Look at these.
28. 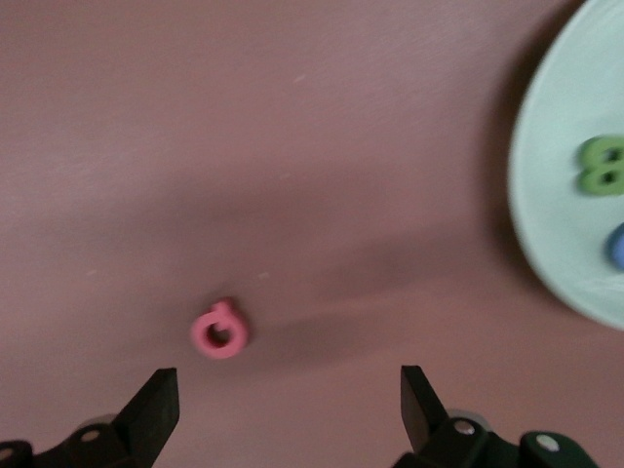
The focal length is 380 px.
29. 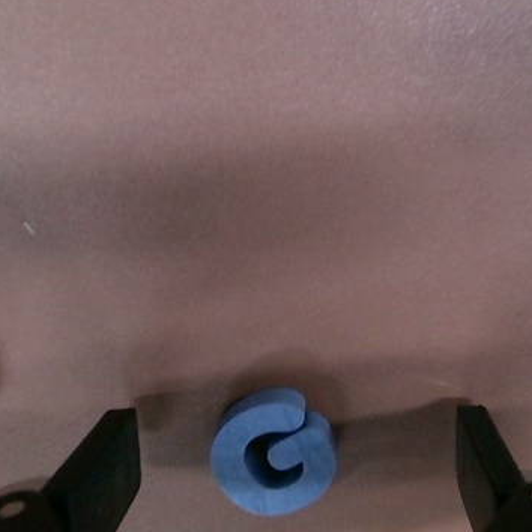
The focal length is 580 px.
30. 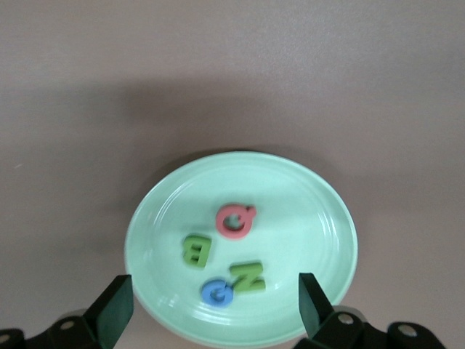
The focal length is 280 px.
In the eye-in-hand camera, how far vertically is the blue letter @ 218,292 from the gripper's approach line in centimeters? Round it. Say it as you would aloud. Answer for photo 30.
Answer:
Down by seven centimetres.
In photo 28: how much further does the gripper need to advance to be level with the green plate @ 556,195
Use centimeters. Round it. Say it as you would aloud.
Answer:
Five centimetres.
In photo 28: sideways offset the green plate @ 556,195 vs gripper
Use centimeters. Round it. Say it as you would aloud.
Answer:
Right by fifteen centimetres.
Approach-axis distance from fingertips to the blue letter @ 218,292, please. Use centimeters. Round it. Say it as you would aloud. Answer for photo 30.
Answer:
Ten centimetres.
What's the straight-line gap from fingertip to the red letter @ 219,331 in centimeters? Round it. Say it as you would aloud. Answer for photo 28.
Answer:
Nine centimetres.
